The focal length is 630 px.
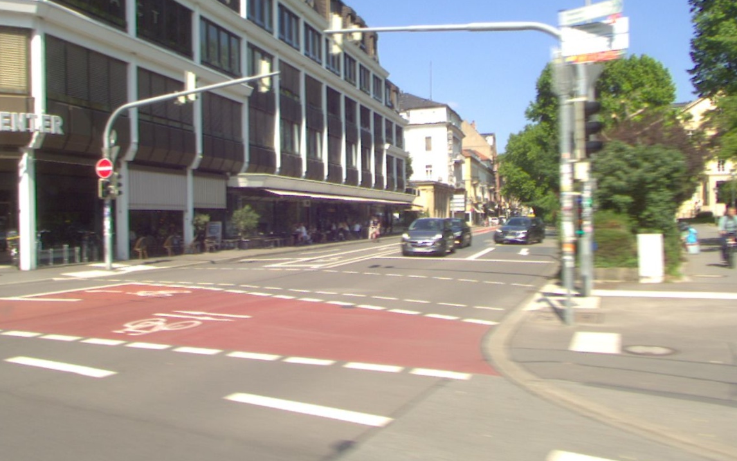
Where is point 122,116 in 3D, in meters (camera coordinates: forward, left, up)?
(22.85, 9.20, 4.07)

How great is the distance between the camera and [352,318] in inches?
395

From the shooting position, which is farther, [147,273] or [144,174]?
[144,174]

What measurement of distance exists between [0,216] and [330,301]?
1647 cm

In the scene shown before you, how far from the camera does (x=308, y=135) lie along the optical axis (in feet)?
136

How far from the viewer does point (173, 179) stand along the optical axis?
27.0 metres

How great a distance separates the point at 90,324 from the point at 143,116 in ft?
55.8

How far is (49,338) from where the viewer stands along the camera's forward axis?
783cm

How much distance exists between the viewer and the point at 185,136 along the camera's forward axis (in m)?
26.9

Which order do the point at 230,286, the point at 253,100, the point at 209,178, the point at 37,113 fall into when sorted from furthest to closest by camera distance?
1. the point at 253,100
2. the point at 209,178
3. the point at 37,113
4. the point at 230,286

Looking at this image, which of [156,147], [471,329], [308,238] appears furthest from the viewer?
[308,238]

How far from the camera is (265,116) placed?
3497cm

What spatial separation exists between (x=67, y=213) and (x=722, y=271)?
27951 millimetres

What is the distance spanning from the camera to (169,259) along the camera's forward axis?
80.0ft

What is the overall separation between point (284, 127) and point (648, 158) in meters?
24.8

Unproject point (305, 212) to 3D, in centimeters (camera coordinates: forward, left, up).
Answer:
(4204, 433, 117)

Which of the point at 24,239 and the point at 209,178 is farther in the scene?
the point at 209,178

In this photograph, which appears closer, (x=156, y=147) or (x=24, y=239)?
(x=24, y=239)

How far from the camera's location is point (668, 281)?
1451 cm

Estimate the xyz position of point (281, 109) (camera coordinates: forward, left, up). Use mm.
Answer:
(36580, 5164, 6822)

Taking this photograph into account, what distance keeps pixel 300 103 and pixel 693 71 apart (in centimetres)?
4786

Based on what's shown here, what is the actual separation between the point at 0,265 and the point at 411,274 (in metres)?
13.6

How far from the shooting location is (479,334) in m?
8.95
